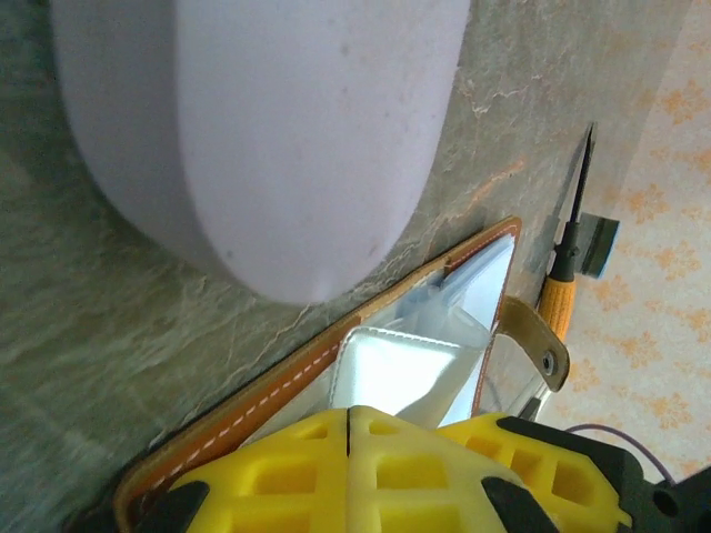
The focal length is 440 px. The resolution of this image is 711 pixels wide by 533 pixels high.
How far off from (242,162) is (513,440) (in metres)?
0.127

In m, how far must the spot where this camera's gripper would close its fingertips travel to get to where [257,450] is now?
0.028

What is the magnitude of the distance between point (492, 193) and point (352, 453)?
0.118 m

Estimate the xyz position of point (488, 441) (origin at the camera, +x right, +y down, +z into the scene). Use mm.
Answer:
(41, 52, 130)

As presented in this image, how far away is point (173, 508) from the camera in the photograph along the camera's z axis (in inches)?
2.23

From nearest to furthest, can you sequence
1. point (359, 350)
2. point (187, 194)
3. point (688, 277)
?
point (187, 194), point (359, 350), point (688, 277)

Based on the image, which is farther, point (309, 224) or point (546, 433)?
point (546, 433)

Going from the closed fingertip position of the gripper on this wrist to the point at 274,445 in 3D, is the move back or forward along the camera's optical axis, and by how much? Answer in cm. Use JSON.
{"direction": "back", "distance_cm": 2.0}

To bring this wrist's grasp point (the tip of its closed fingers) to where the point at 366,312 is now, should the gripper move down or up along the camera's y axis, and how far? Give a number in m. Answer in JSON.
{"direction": "up", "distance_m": 0.024}

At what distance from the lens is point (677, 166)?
0.612 metres

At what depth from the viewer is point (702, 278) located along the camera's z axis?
0.607 meters

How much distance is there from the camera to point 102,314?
0.054 m

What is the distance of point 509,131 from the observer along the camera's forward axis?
6.03 inches

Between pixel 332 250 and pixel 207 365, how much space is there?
0.039m

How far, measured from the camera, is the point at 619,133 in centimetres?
39.6

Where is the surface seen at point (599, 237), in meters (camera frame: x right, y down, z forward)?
(0.283, -0.035, 0.492)

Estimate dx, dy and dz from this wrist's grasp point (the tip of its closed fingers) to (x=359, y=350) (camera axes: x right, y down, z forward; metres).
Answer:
(0.001, -0.016, 0.005)

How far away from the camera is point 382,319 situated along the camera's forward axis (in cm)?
10.9

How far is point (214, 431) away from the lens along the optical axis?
71 mm

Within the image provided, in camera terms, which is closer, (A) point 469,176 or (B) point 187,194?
(B) point 187,194

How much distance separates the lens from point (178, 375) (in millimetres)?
67

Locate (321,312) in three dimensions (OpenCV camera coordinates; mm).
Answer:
(-6, 10, 94)

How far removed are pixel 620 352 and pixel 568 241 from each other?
19.03 inches

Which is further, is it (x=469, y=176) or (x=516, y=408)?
(x=516, y=408)

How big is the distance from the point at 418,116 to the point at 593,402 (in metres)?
0.792

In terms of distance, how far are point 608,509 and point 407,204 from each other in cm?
10.5

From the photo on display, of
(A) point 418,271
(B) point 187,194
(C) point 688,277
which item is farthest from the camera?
(C) point 688,277
